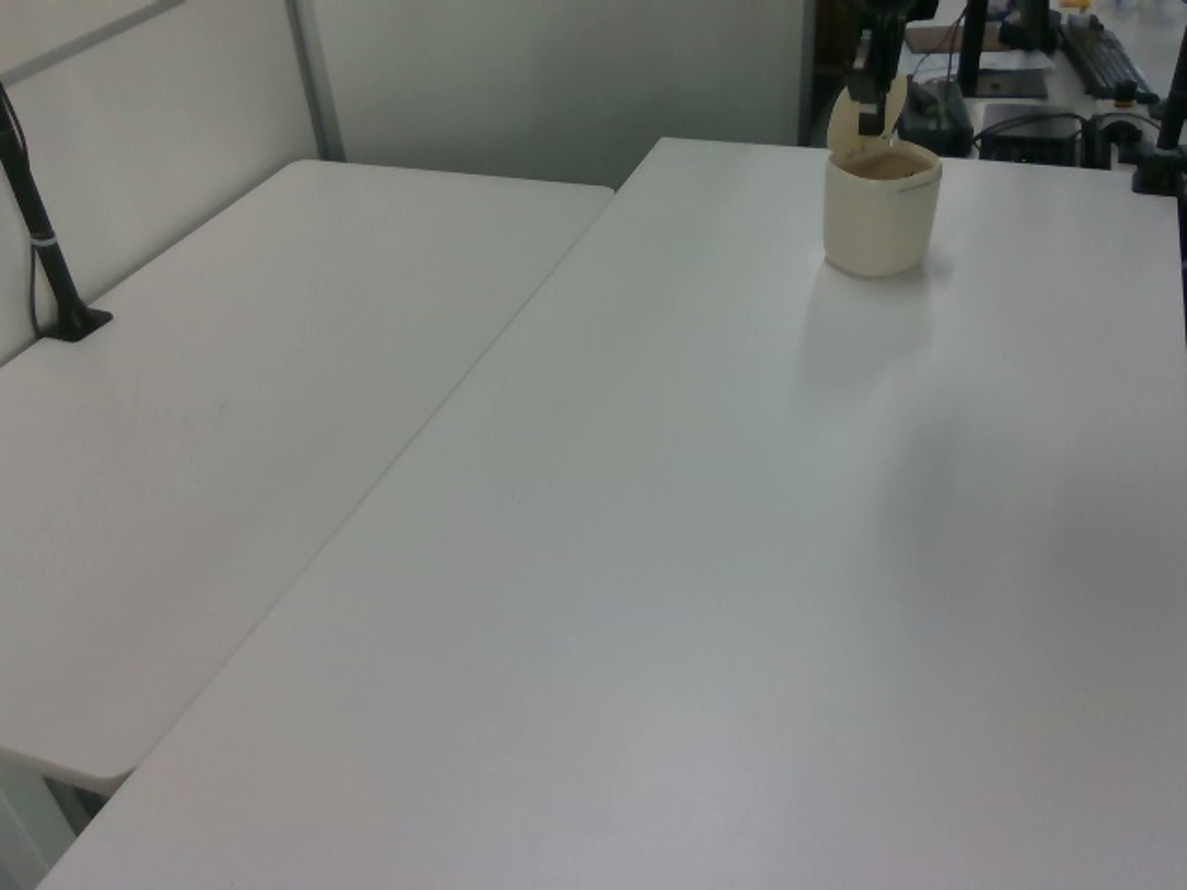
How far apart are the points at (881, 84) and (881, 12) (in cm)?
7.8
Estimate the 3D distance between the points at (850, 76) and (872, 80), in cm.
2.0
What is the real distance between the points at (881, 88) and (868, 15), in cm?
7.9
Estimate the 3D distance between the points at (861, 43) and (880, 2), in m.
0.04
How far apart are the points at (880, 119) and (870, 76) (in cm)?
8.5
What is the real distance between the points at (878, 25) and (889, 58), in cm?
4.2
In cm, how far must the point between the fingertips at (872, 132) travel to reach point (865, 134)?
0.9
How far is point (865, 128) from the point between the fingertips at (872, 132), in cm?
1.8
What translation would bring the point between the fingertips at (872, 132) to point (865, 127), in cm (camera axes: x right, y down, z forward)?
-1.1, -0.1, -1.5
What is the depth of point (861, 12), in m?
1.00
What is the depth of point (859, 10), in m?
1.00
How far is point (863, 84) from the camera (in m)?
1.03
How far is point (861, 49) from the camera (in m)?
1.01
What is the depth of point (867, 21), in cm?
100.2
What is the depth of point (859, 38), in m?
1.01
